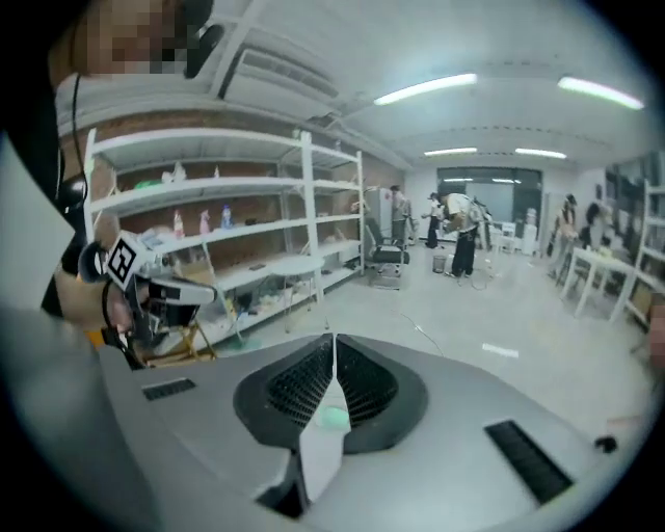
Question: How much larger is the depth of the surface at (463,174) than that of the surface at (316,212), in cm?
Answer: 127 cm.

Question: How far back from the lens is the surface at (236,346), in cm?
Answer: 126 cm.

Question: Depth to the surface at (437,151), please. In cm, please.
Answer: 290 cm.

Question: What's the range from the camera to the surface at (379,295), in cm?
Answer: 202 cm.

